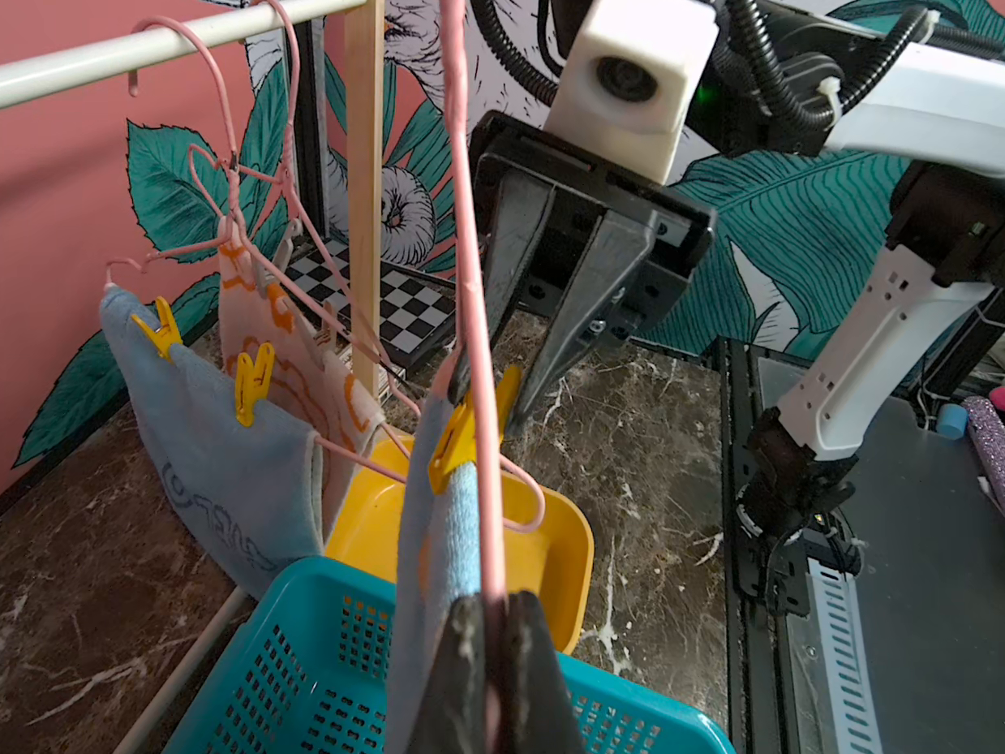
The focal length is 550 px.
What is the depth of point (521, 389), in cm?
19.5
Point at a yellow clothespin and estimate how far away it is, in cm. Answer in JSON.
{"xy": [251, 381], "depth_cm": 38.3}
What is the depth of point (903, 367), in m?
0.456
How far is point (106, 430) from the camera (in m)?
0.622
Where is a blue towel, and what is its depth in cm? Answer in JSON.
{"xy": [240, 476], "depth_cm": 41.5}
